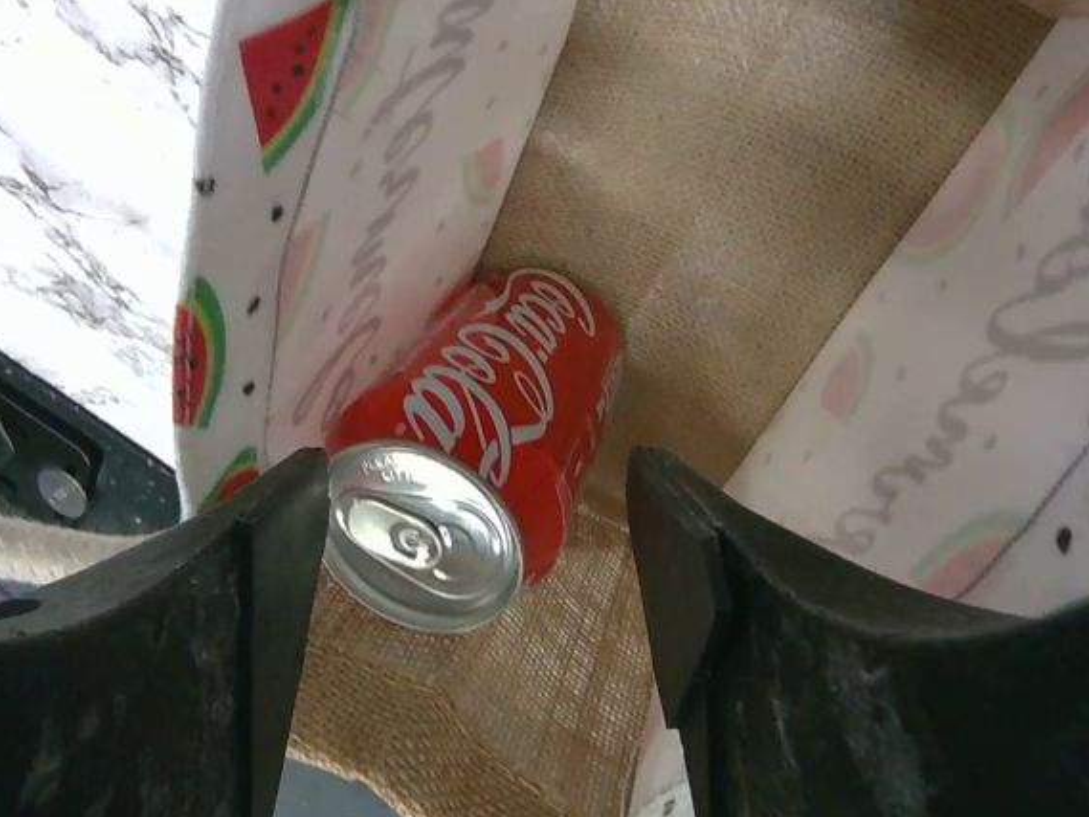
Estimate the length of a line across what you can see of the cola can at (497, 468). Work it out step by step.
Actual span ≈ 5.7 cm
Opposite edges: (395, 369), (565, 534)
Span in the image = √((565 - 395)² + (534 - 369)²) = 237 px
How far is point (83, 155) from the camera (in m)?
0.301
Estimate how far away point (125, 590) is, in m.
0.079
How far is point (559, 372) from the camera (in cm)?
20.3
